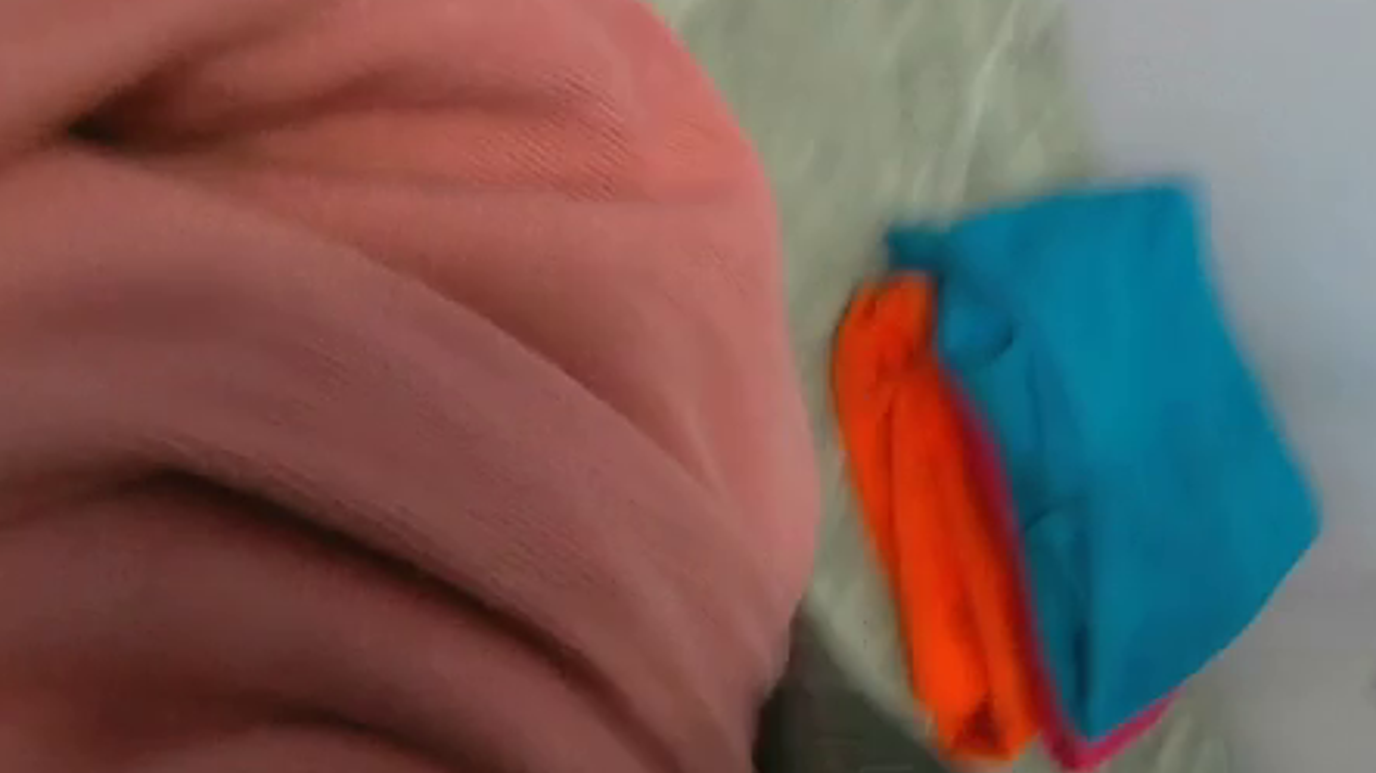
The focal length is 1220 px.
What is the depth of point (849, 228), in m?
0.533
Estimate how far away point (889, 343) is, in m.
0.501
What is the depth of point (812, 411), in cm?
50.3
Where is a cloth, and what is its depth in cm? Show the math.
Location: (1160, 495)
Edge pixels: (1036, 203), (1210, 658)
Size in the image = √((1210 - 1036)² + (658 - 203)²) = 487 px
Real size ≈ 22.7 cm
Depth = focal length × real size / size in the image = 1220 × 22.7 / 487 = 56.9 cm
